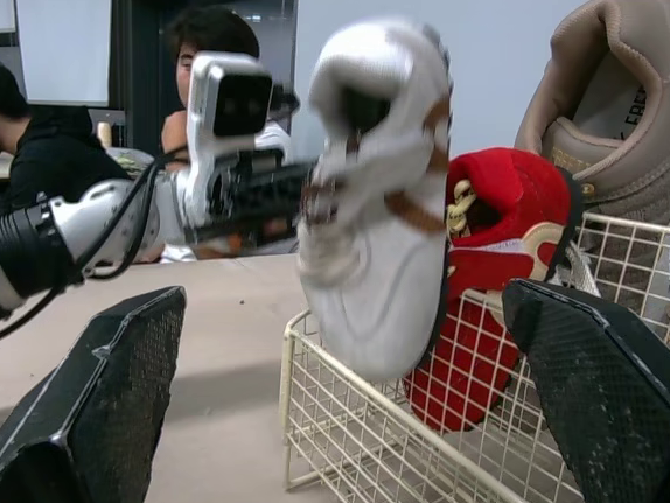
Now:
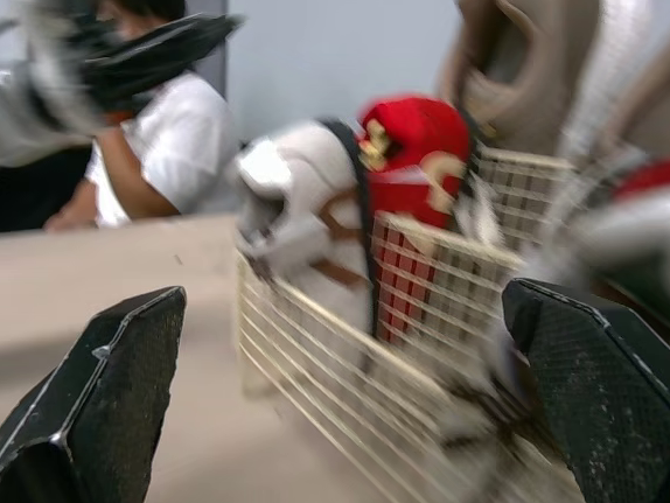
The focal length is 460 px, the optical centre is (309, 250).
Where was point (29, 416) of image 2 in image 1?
on the gripper
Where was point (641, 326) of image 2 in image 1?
on the gripper
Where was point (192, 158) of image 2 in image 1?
hidden
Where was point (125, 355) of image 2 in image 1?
on the gripper
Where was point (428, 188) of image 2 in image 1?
[528, 263]
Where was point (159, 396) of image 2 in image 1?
on the gripper
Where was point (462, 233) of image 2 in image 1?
hidden
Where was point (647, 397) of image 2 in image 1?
on the gripper
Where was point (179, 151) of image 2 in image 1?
hidden
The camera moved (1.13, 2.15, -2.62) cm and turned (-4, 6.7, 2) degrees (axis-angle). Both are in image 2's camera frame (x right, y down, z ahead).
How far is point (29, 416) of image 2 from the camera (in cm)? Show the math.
Same point in image 1: it moves with the camera, so can't triangulate
Estimated depth ≈ 6.0 cm
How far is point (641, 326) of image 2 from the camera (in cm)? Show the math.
Same point in image 1: it moves with the camera, so can't triangulate
Estimated depth ≈ 7.1 cm
